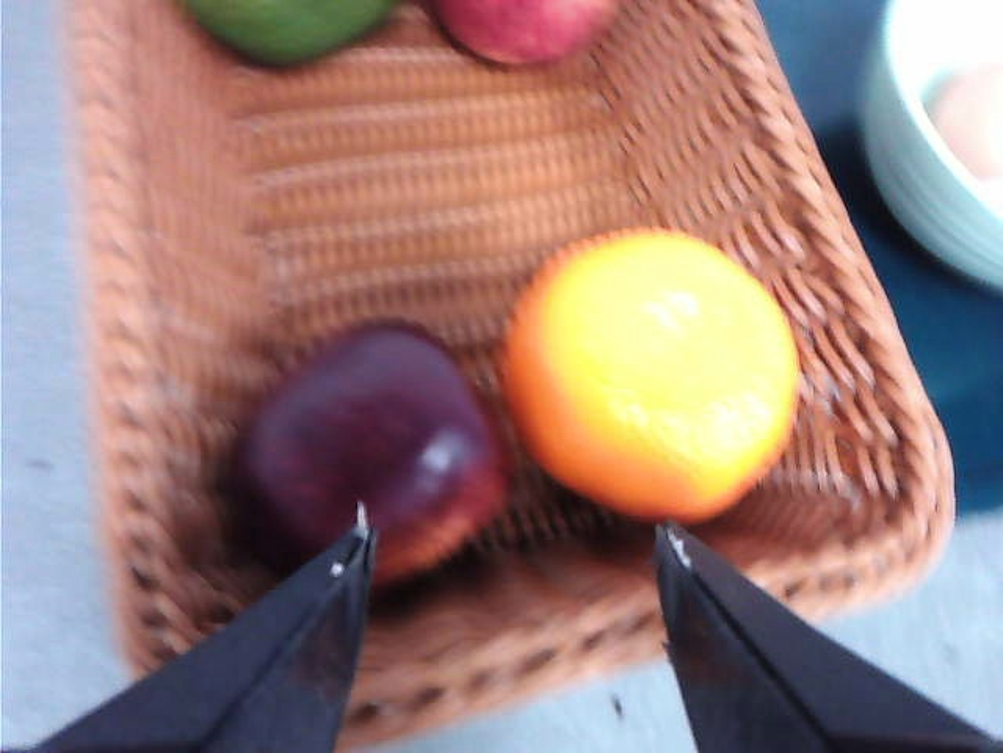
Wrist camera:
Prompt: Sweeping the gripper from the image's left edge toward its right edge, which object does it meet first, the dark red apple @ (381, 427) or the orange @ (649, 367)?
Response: The dark red apple.

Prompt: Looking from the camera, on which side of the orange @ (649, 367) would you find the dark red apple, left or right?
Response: Left.

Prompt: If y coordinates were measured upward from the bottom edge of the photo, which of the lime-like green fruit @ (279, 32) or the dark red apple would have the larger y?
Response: The lime-like green fruit.

